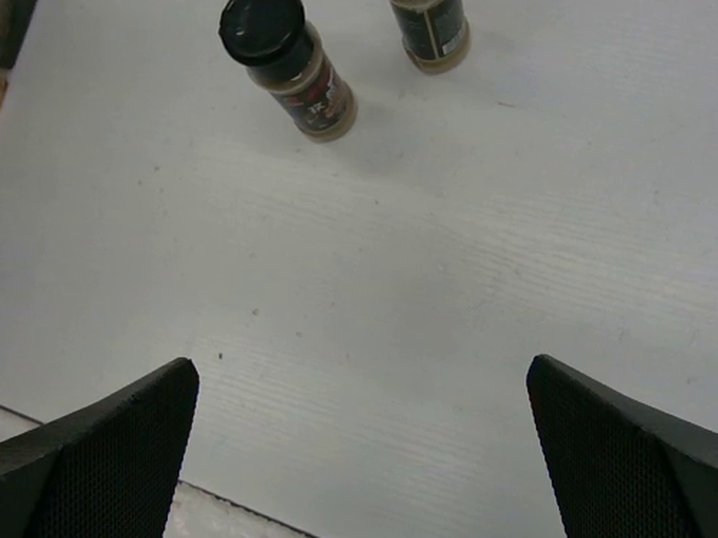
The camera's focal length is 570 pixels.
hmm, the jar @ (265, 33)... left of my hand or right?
Looks like left.
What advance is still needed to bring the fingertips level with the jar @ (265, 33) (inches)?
6.5 in along the approach axis.
